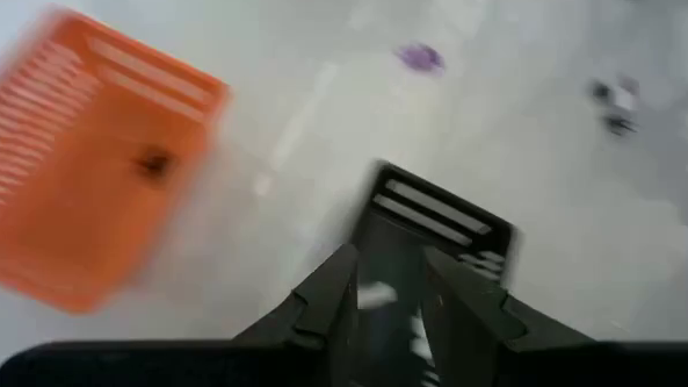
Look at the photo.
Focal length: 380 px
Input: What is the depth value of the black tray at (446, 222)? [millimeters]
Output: 275 mm
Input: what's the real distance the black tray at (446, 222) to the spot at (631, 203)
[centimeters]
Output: 22.1 cm
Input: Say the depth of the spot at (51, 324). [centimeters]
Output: 22.9 cm
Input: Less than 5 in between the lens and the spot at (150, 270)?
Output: Nope
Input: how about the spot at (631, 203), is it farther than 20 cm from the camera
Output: Yep
